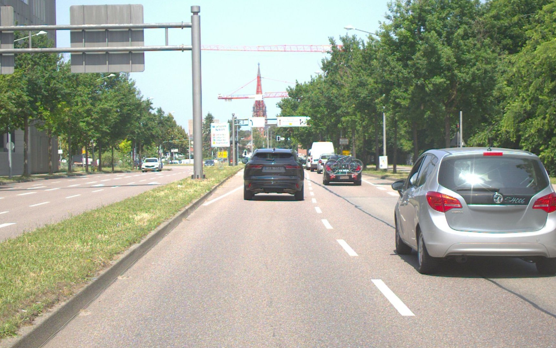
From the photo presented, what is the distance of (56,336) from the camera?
8741 millimetres

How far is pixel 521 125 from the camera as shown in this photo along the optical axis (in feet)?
206

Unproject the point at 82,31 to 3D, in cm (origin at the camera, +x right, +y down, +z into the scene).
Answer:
(-874, -631, 4930)

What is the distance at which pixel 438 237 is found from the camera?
12893mm

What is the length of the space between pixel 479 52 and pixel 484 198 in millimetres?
38024

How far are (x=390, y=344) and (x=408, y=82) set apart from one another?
53.0 metres

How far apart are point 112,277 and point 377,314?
3.16 metres

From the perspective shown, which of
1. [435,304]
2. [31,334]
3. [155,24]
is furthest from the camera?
[155,24]

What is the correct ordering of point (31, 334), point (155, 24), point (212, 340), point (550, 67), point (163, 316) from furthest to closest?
point (550, 67) > point (155, 24) > point (163, 316) > point (212, 340) > point (31, 334)

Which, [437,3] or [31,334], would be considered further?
[437,3]

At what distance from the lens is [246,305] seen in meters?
11.0

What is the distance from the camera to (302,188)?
34.5m

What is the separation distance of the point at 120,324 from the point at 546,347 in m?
3.61

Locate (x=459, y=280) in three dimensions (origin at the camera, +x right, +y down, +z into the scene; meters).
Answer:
(2.17, 1.26, 13.23)

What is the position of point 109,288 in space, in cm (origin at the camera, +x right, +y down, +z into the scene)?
(-177, 120, 1165)

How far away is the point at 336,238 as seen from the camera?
19299 millimetres

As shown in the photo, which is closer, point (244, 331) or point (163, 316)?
point (244, 331)

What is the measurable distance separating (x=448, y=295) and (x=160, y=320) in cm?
346

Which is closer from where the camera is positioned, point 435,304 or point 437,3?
point 435,304

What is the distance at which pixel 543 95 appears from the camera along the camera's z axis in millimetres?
64863

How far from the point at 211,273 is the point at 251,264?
46.7 inches

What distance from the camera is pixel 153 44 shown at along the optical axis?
162ft

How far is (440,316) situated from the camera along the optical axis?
10.2 metres
